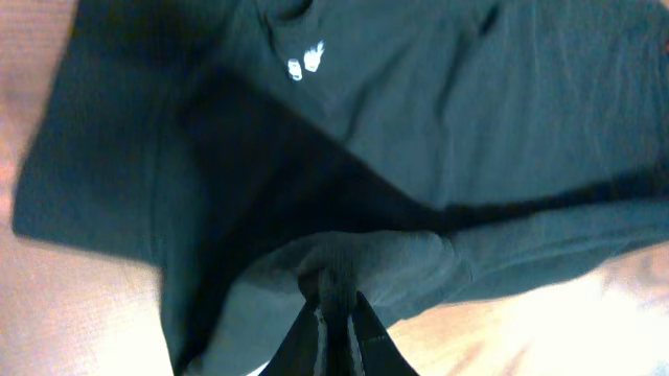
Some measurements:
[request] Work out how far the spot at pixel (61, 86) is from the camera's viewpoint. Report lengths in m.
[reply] 0.190
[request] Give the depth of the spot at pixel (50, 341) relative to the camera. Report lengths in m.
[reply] 0.181
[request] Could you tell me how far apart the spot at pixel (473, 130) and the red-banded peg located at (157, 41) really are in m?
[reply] Red-banded peg not found.
